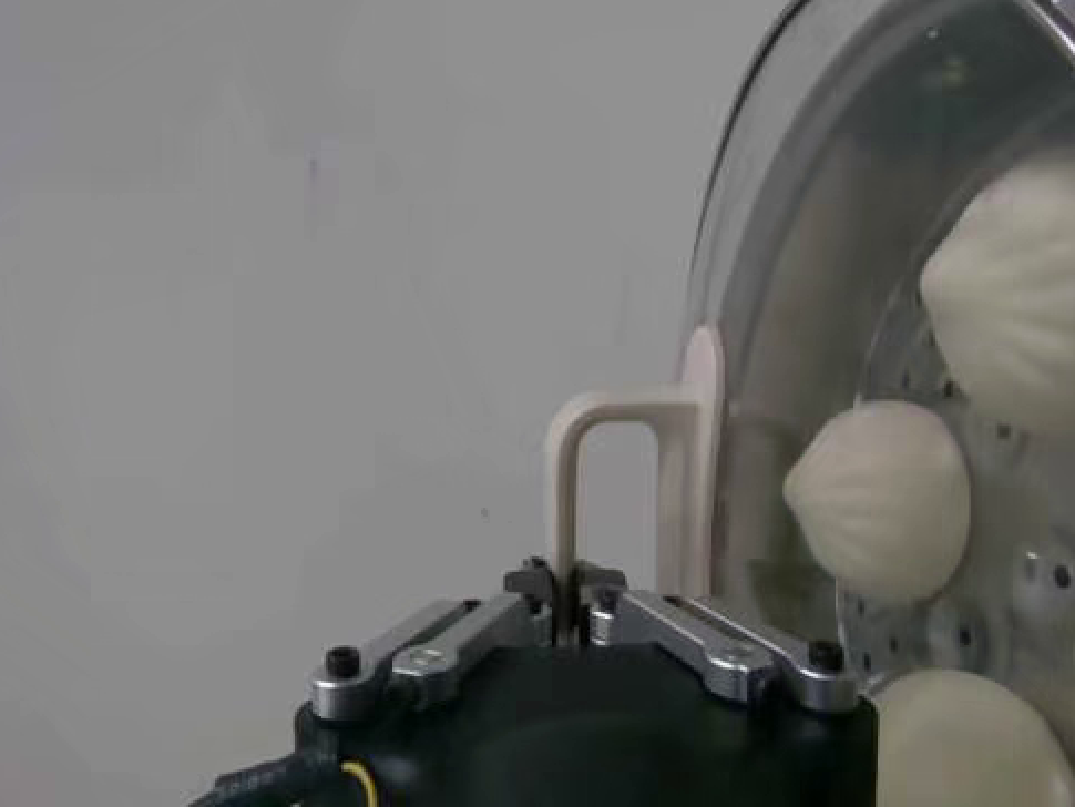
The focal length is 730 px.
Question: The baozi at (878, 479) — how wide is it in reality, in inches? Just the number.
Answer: 2.5

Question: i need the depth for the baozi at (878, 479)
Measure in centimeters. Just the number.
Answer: 25.8

